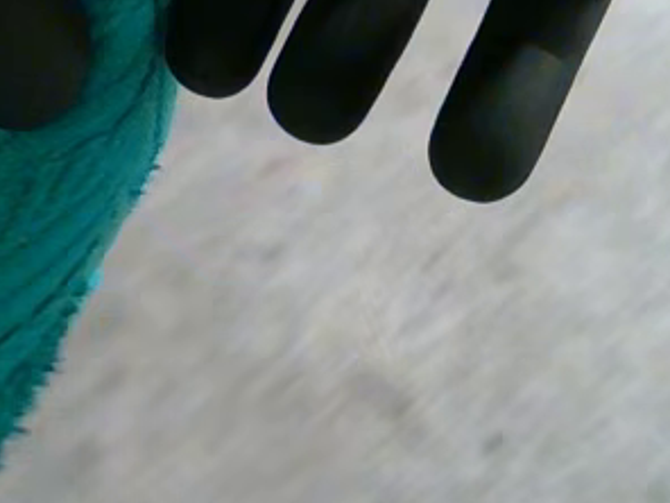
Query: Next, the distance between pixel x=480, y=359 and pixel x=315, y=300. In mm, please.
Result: 113mm
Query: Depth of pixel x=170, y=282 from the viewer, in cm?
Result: 57.6cm
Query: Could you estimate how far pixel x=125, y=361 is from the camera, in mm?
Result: 558mm
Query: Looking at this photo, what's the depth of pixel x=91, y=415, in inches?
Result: 21.5in
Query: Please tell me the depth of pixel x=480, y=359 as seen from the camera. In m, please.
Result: 0.607m
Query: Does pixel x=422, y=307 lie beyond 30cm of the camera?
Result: yes
